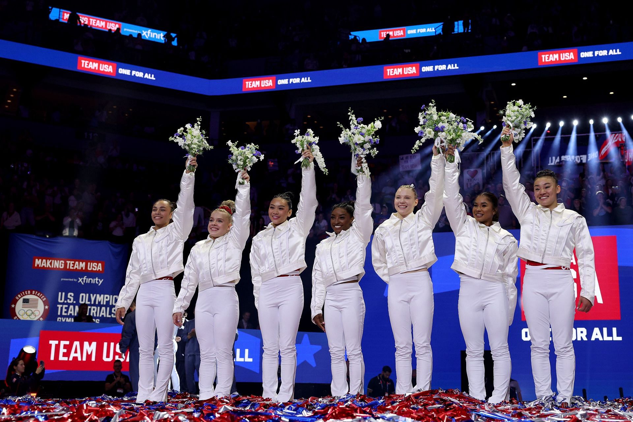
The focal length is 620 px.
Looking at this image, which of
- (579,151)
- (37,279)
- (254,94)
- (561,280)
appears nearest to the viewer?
(561,280)

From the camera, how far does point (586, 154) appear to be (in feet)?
49.7

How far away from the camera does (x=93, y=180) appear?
663 inches

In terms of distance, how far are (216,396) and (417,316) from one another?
210 centimetres

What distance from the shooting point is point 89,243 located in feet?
43.7

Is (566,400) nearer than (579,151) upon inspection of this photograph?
Yes

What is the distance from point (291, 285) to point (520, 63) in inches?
491

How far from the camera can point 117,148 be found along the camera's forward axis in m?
18.7

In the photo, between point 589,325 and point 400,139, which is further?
point 400,139

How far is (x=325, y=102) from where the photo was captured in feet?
66.6

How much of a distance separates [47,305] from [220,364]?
26.5 feet

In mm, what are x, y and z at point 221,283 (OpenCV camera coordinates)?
(-967, 734, 6266)

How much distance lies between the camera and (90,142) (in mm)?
18125

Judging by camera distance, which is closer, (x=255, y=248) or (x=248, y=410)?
(x=248, y=410)

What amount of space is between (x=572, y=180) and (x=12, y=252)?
12.3 m

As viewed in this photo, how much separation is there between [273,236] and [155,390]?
1.94m

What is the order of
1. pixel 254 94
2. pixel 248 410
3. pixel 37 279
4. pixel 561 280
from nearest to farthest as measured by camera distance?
1. pixel 248 410
2. pixel 561 280
3. pixel 37 279
4. pixel 254 94

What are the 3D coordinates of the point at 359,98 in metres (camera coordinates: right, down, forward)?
(1.37, -3.61, 19.81)

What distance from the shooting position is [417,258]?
19.0 ft

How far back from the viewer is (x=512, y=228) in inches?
463

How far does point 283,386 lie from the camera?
5953 mm

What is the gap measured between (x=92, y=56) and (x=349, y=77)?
7.23 m

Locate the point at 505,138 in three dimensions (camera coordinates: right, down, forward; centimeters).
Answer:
(186, -71, 604)
